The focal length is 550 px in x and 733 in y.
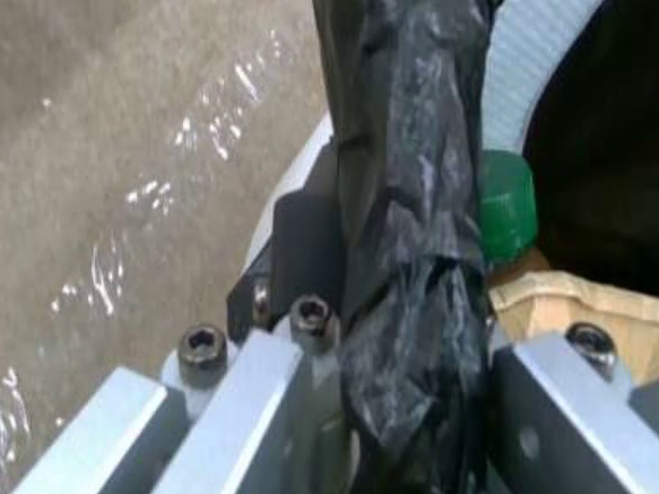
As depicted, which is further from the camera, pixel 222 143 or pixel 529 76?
pixel 222 143

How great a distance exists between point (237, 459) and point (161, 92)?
1.425 feet

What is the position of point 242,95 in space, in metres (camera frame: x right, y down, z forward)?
(-0.079, -0.103, 0.492)

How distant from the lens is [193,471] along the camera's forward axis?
0.070 m

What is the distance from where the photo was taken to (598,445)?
7.2 centimetres

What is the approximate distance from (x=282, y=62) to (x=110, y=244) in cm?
20.2

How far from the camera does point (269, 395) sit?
0.270 feet

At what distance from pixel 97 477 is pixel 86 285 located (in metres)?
0.371

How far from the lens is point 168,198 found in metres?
0.447

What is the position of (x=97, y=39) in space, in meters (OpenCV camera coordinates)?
(-0.200, -0.135, 0.460)

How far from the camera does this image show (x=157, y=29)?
1.576ft

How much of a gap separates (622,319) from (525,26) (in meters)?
0.084

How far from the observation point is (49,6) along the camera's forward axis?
45.2 cm

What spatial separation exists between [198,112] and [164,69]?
0.042 m

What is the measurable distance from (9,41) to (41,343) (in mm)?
191

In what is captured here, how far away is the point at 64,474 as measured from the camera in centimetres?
7.1

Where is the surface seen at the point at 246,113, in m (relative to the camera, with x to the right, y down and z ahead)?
(-0.074, -0.090, 0.489)

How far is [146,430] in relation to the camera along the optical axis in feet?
0.260

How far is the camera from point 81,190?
425mm
